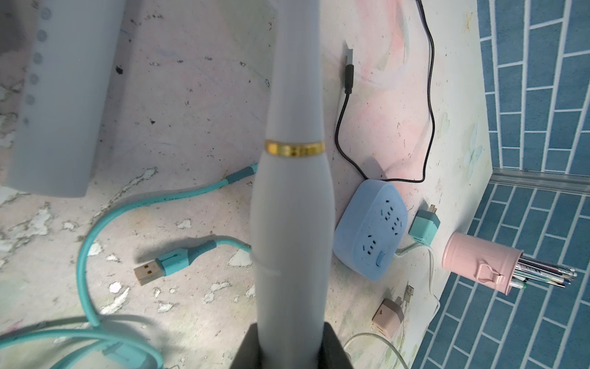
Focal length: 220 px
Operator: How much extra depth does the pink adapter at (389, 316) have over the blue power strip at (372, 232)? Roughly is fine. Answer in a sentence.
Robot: Compared with the blue power strip at (372, 232), the pink adapter at (389, 316) is farther from the lens by 10 cm.
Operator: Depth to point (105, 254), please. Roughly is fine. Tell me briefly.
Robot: Point (105, 254) has a depth from the camera of 12 cm.
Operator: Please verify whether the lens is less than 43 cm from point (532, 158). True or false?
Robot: false
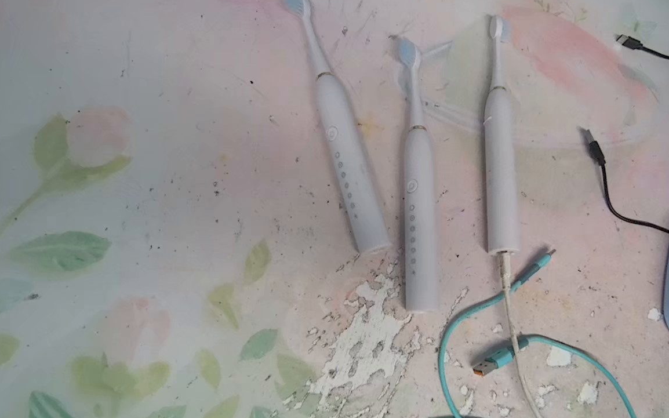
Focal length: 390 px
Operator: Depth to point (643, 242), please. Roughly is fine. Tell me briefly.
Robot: Point (643, 242) has a depth from the camera of 30 cm.
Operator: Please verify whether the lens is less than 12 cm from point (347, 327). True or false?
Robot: false
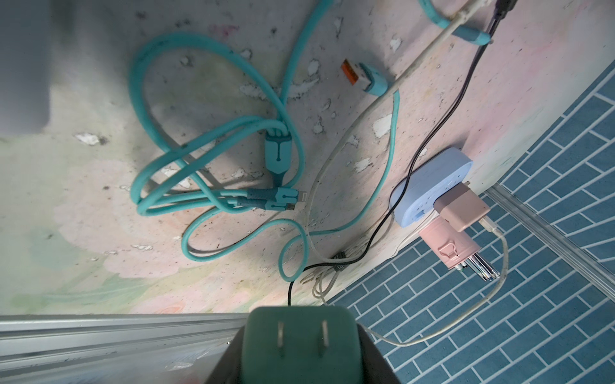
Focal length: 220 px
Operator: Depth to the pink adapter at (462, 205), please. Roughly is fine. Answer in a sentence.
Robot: The pink adapter at (462, 205) has a depth from the camera of 27 cm.
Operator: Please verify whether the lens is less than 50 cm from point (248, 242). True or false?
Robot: true
